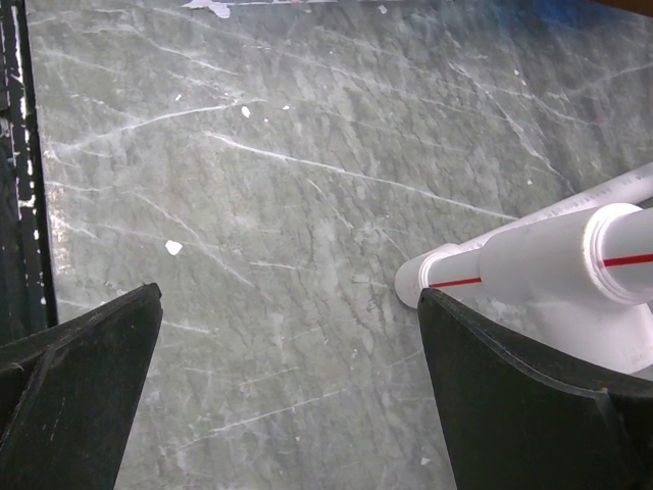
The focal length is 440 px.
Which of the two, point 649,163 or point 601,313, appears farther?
point 649,163

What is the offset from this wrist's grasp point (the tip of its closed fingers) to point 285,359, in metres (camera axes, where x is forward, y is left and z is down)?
(0.137, 0.014, 0.056)

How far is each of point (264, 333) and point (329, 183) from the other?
112 mm

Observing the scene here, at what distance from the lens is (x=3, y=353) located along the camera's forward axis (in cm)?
8.7

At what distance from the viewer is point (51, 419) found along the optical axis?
0.279 ft

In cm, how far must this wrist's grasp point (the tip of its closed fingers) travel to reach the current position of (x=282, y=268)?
14.7

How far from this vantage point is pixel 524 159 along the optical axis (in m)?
0.36

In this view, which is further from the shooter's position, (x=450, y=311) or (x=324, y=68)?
(x=324, y=68)

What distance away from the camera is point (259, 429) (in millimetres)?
275

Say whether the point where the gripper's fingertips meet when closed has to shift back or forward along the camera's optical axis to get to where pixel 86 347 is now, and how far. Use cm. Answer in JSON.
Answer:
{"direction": "back", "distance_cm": 5.0}

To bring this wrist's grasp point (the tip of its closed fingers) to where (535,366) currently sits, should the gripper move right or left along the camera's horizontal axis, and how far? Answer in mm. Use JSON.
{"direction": "right", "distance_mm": 51}

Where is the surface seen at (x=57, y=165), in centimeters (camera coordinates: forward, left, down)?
(26.9, 17.0, -5.0)

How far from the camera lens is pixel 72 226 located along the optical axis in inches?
10.46

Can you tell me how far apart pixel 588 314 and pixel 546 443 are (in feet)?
0.36

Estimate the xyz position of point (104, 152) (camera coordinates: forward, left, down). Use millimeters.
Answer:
(278, 144, -60)

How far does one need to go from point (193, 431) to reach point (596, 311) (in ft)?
0.73

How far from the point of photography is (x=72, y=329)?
10.0 centimetres

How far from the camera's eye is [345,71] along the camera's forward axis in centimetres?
33.1

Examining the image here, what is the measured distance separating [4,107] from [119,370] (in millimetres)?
243

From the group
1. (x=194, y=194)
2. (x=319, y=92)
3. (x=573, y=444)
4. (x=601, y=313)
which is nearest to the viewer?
(x=573, y=444)

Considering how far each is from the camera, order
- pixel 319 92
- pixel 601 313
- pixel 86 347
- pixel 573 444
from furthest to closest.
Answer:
1. pixel 319 92
2. pixel 601 313
3. pixel 86 347
4. pixel 573 444

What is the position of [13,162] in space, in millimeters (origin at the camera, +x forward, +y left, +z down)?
(262, 194, -51)

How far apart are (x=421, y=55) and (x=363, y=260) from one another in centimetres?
17.2

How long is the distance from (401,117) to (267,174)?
0.369ft

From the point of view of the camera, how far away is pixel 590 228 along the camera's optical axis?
14.6cm

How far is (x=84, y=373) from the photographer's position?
0.10 meters
